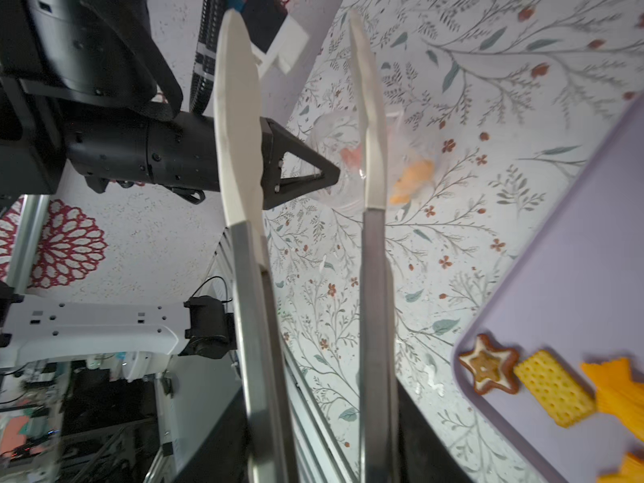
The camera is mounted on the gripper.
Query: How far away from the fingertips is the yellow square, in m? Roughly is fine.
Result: 0.23
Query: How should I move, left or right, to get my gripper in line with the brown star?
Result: right
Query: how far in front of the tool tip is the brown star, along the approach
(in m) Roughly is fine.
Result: 0.11
